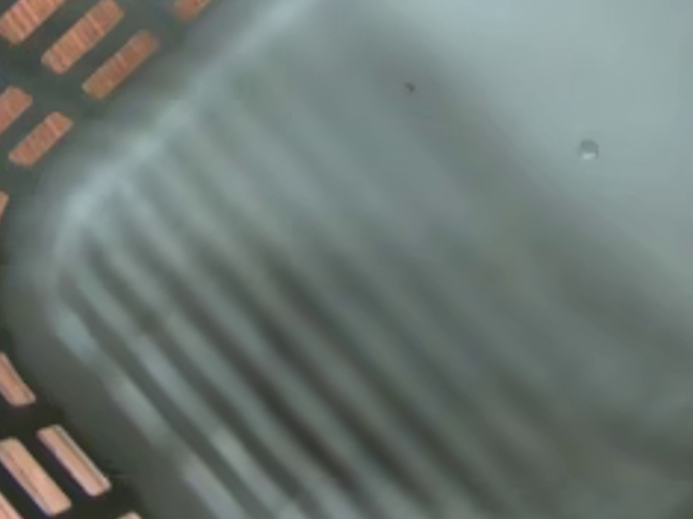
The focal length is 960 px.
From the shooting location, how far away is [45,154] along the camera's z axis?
12.69 inches

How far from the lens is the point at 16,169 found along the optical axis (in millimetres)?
318

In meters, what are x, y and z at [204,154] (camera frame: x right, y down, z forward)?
(-0.045, -0.035, 0.327)

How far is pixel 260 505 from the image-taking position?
1.033ft

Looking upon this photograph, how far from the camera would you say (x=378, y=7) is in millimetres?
319

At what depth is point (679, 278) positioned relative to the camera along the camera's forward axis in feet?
0.967

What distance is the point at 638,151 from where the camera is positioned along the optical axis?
0.984 feet

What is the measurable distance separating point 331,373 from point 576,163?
4.10 inches

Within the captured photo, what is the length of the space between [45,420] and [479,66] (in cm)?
17.7

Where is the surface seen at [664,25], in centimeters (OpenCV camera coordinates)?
(10.4, -7.7, 30.1)

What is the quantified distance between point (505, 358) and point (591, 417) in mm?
33

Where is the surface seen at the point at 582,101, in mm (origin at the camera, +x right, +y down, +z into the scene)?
(77, -51, 305)

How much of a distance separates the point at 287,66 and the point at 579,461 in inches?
6.31

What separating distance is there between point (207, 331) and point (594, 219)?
0.131m

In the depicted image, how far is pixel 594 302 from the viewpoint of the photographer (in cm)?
29.9

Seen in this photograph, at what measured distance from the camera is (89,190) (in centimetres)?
33.4

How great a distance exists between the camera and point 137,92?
0.325 metres

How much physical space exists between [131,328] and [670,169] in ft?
0.603
